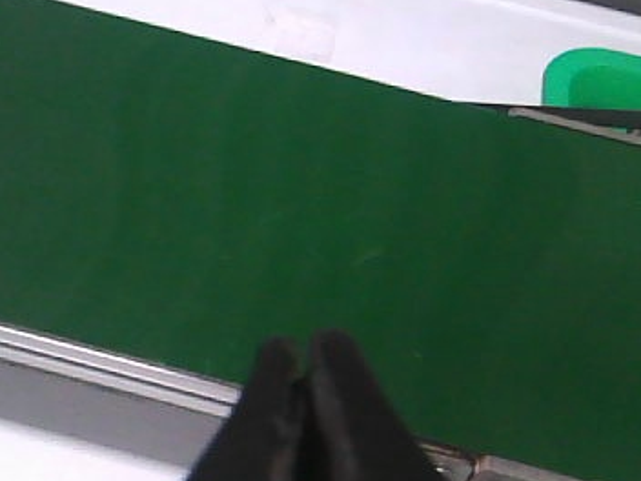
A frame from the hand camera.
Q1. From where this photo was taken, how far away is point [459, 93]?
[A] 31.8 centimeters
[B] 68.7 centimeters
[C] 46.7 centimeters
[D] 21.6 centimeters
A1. C

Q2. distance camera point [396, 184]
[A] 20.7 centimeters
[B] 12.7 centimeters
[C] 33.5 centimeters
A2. C

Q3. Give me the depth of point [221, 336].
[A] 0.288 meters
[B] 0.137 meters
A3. A

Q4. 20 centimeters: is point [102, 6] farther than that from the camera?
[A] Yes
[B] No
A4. A

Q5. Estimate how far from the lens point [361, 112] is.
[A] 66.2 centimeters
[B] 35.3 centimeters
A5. B

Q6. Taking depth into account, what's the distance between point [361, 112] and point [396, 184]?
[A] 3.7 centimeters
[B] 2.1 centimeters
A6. A

